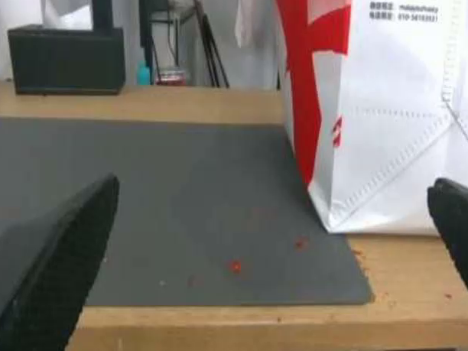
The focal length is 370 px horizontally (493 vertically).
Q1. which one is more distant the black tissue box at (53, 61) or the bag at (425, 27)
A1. the black tissue box

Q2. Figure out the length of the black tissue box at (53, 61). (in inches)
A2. 8.4 inches

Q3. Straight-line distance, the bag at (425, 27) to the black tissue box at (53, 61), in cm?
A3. 68.8 centimetres

